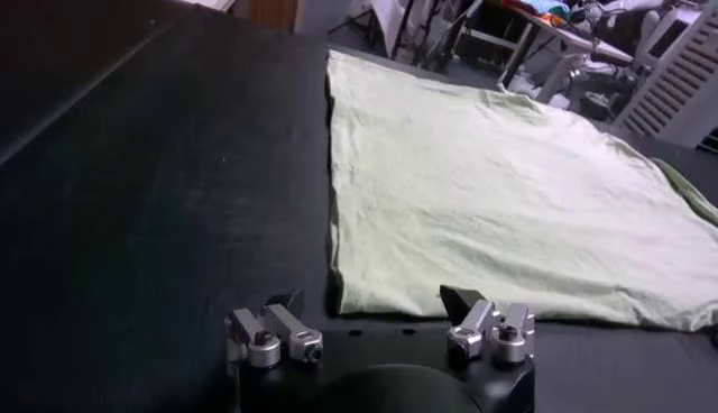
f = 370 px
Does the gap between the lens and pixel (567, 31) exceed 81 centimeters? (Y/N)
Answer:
Y
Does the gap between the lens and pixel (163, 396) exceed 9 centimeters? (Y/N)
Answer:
Y
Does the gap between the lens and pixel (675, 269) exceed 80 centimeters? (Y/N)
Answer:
N
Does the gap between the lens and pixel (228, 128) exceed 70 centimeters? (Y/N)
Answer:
N
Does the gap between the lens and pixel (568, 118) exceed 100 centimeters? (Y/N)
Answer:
N
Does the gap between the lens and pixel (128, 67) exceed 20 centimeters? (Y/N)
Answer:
Y
